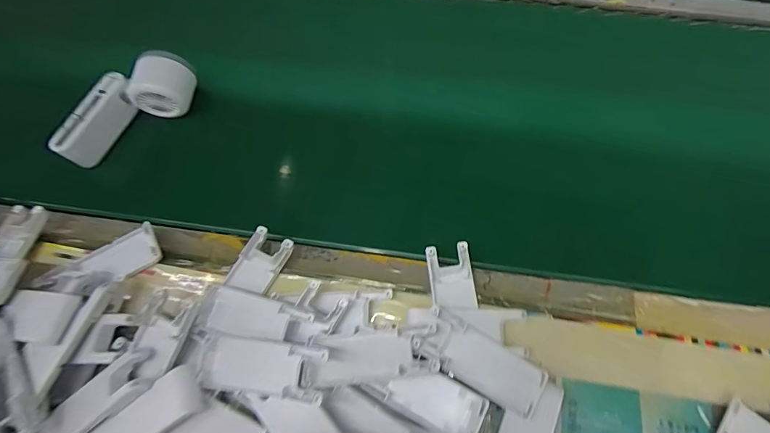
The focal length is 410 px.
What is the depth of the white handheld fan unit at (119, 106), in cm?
46.8
